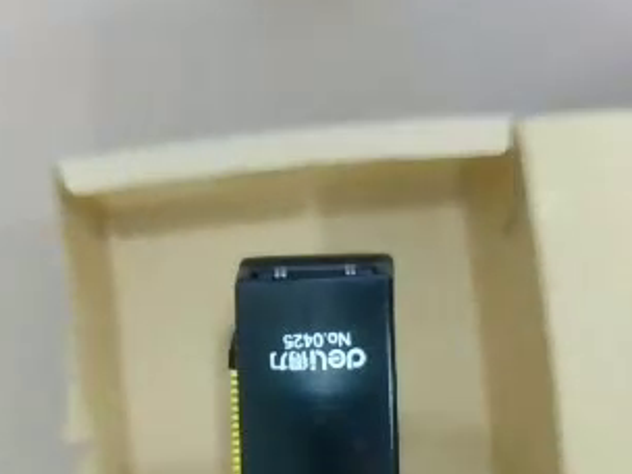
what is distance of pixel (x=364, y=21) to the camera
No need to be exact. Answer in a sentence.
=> From where the picture was taken, pixel (x=364, y=21) is about 0.39 m away.
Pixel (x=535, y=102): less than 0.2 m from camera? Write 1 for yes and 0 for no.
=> 0
